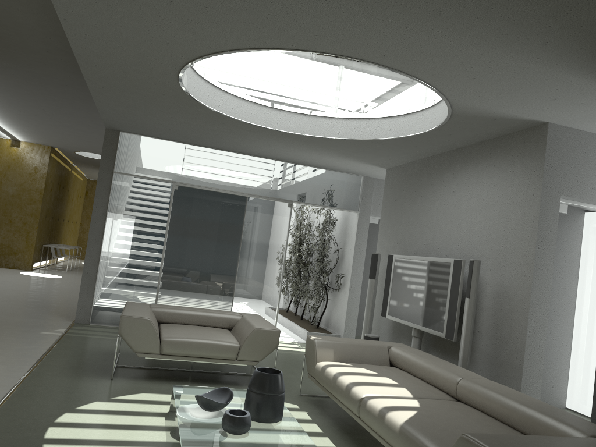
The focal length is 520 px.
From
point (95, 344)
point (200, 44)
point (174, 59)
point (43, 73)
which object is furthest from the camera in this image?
point (43, 73)

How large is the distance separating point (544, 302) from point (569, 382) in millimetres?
855

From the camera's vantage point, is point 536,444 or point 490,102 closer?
point 536,444

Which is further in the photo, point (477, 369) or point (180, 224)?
point (180, 224)

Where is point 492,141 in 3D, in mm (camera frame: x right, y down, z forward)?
(1921, -807, 5094)

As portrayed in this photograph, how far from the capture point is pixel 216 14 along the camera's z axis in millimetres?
3179

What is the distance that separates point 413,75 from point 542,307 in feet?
7.28

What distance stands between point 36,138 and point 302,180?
809 cm

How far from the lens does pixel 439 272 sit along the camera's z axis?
526 cm

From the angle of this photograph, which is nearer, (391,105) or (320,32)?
(320,32)

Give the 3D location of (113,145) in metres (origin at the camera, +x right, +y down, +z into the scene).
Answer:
(-2.57, -1.08, 7.19)

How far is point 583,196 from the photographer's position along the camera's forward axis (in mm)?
4460

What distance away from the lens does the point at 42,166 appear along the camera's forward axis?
13.5 m

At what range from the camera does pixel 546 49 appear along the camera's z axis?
3.06 meters

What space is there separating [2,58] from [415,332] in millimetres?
6129

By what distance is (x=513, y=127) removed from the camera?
4.65m

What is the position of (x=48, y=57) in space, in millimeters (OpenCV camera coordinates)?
(-3055, -2036, 6323)

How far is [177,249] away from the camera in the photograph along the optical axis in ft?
24.1

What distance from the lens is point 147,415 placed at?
12.4ft

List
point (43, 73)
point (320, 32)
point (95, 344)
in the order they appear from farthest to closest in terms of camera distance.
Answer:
point (43, 73), point (95, 344), point (320, 32)

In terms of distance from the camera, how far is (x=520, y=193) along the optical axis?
15.1 ft

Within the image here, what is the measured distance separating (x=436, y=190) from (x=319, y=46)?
119 inches

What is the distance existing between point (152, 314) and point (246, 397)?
6.73 ft
